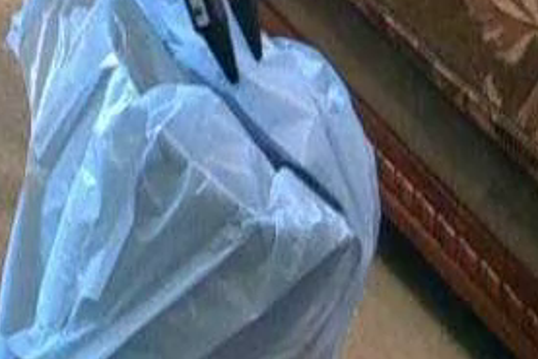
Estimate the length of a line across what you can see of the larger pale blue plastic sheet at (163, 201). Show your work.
Physical size ≈ 23.0 cm
Opposite edges: (22, 192), (377, 217)
Size in the image = √((377 − 22)² + (217 − 192)²) = 356 px
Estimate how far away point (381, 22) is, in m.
0.883
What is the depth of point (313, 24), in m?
1.013
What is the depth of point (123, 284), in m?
0.353
